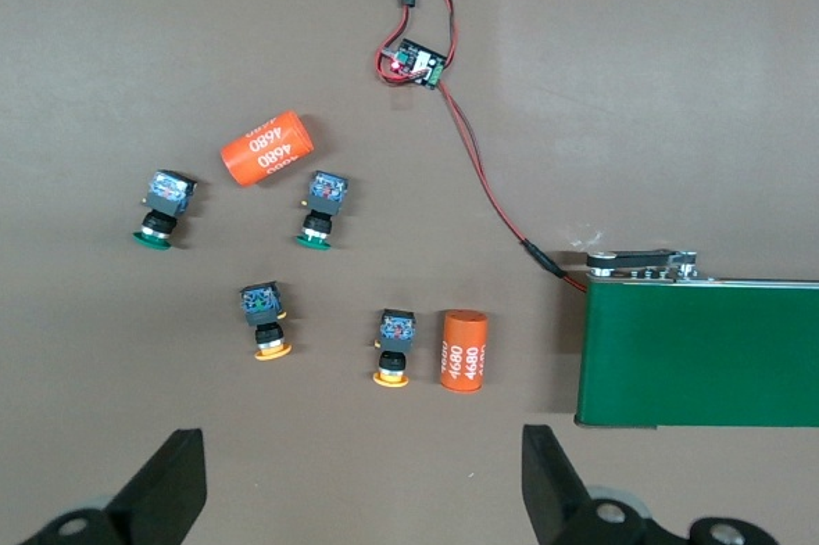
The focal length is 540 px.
[request] After a left-right mirror of this image, would the orange cylinder at <281, 142> sit in the left or right half?
[reply] right
[request] Is the horizontal gap from the orange cylinder at <281, 142> to the left edge bigger than half the image width?
[reply] no
